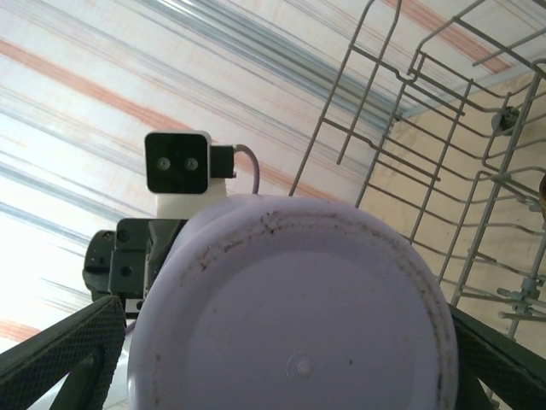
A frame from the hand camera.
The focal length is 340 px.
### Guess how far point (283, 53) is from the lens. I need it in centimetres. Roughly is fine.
75 centimetres

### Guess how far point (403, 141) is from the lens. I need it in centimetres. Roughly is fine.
70 centimetres

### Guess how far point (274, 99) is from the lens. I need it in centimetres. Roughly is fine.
78 centimetres

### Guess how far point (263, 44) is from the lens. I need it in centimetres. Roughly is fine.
74 centimetres

